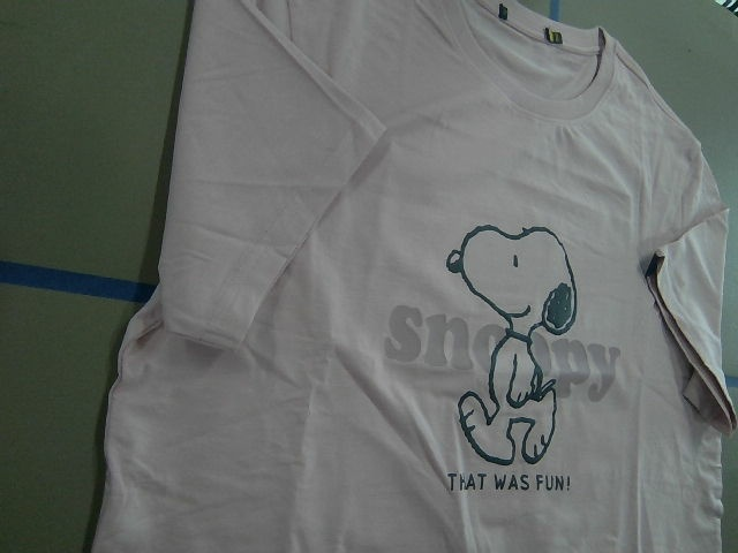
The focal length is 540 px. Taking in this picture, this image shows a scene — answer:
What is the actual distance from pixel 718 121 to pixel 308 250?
473mm

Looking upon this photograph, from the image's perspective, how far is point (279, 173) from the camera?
312mm

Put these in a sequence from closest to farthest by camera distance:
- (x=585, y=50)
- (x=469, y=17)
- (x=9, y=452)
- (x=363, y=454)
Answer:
(x=9, y=452), (x=363, y=454), (x=469, y=17), (x=585, y=50)

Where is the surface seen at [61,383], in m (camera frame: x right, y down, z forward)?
(-0.144, 0.048, 0.250)

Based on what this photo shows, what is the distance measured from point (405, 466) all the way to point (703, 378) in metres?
0.285

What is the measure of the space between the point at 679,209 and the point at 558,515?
11.73 inches

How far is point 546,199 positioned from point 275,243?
221 mm

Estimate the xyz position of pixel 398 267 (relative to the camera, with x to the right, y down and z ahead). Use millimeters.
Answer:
(18, -8, 342)

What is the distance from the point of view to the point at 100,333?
0.852ft

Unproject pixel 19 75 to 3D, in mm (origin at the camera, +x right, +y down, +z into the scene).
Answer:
(-169, -99, 257)

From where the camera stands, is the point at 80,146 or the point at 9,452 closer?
the point at 9,452

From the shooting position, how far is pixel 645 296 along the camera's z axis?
452 mm

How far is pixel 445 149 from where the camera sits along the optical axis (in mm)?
372

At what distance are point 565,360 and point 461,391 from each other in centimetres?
9.8

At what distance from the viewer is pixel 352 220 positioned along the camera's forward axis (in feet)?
1.085

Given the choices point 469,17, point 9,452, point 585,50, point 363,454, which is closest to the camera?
point 9,452

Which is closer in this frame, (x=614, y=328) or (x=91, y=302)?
(x=91, y=302)

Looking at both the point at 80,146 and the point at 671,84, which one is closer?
the point at 80,146

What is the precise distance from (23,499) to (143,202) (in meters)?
0.148

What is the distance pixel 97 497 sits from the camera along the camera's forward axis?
0.251m

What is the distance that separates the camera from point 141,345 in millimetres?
265

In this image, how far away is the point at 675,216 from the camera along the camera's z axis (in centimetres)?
48.6

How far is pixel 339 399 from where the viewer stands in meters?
0.312
